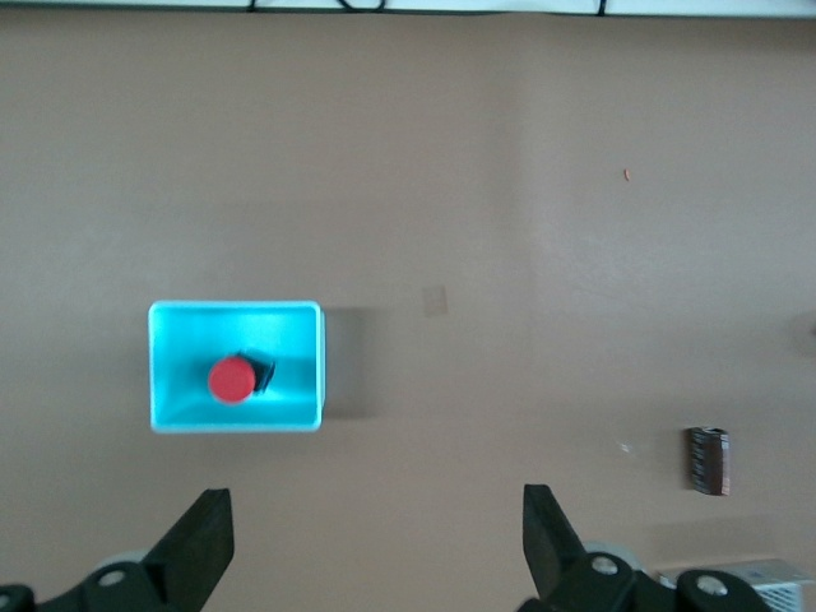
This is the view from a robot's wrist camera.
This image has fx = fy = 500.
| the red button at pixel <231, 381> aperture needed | 3.9 centimetres. |
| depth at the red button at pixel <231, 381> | 40.7 centimetres. |
